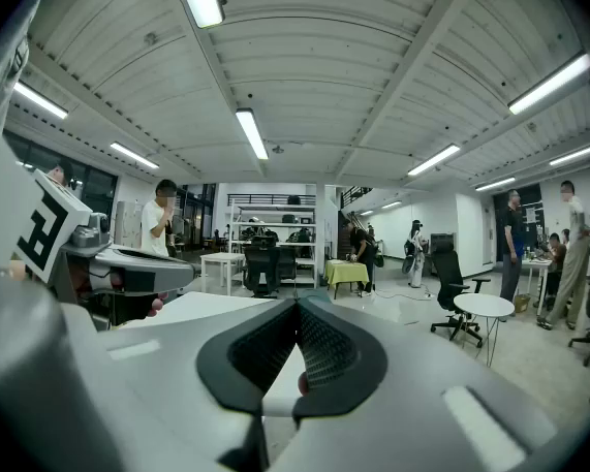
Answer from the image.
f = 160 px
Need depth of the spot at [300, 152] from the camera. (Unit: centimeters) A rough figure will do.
Approximately 300 cm.
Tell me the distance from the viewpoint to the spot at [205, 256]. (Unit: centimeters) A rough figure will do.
Approximately 261 cm.
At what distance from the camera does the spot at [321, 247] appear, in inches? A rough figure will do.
Approximately 152 in.
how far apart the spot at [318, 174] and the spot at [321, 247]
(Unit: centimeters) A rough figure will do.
Approximately 197 cm.
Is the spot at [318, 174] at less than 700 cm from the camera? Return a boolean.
True
